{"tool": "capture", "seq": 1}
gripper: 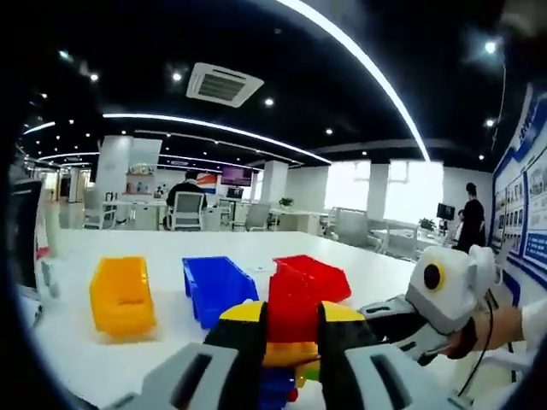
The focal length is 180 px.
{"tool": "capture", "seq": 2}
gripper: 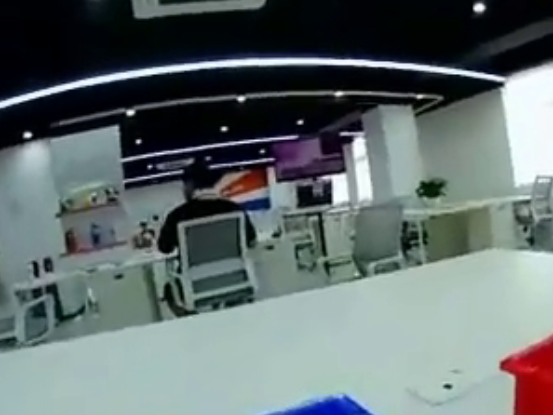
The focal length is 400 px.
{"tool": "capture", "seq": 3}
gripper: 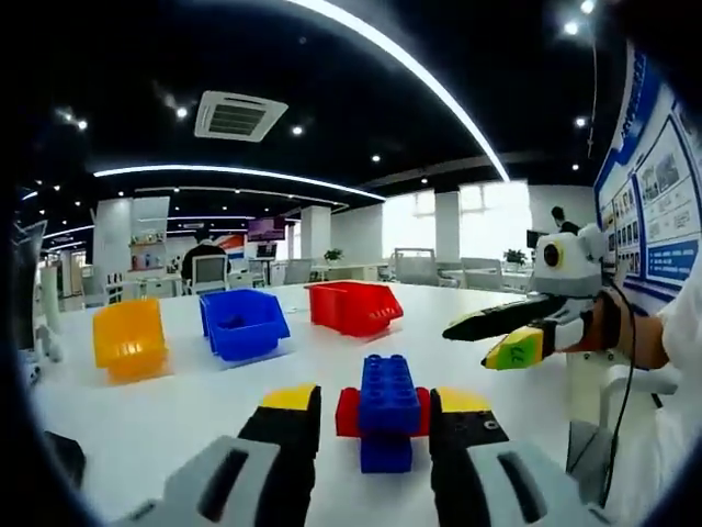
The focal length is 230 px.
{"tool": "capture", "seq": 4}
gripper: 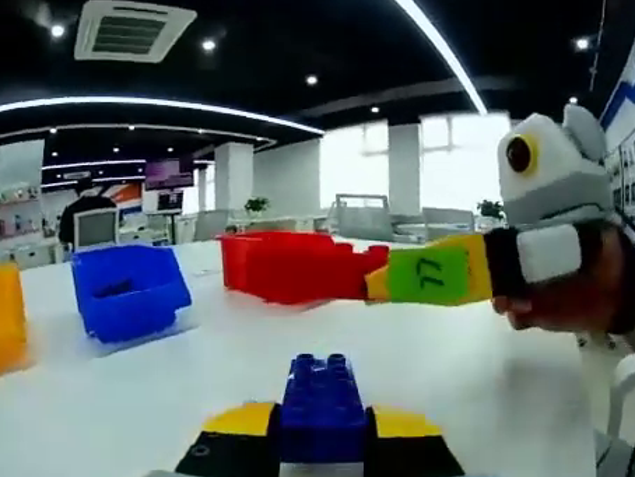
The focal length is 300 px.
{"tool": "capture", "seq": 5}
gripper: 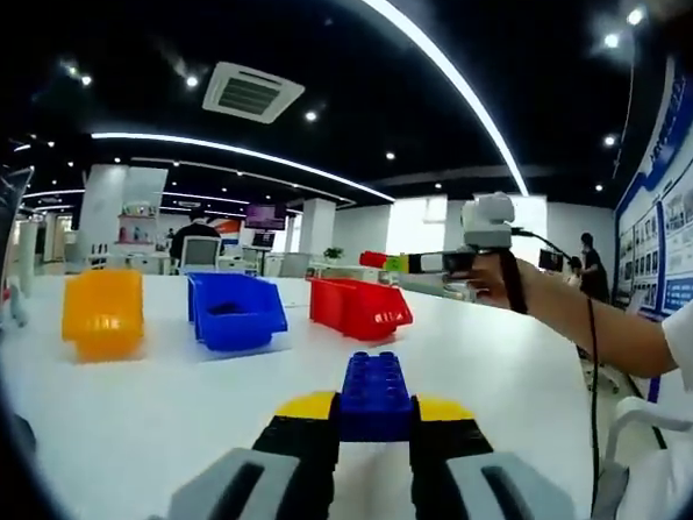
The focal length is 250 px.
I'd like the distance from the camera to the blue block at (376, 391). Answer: About 0.3 ft
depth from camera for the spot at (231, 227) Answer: About 18.5 ft
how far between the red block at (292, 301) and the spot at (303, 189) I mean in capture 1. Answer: About 19.3 ft
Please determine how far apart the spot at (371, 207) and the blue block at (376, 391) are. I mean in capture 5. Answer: About 19.6 ft
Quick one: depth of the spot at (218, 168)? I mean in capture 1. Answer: About 17.7 ft
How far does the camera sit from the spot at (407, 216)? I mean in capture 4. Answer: About 15.6 ft
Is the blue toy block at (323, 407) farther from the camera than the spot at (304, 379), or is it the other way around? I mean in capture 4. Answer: The spot at (304, 379)
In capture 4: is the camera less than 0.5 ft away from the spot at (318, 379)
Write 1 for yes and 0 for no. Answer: 1
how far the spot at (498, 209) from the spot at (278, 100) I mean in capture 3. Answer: About 14.3 ft
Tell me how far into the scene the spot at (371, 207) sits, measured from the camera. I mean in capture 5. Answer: About 19.3 ft
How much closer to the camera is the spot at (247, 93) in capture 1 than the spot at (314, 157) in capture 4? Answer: 11.7 ft
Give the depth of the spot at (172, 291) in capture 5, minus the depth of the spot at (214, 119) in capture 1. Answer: -9.1 ft
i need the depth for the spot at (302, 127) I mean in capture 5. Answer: About 10.6 ft
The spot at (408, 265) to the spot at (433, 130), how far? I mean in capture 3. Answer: About 7.3 ft
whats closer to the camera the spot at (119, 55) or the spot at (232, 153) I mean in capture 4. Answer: The spot at (119, 55)
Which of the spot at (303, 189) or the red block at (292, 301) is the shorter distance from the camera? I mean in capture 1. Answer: The red block at (292, 301)
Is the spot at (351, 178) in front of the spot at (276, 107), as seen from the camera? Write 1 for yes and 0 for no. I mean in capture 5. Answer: 0
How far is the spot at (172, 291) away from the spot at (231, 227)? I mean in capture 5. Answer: About 18.7 ft
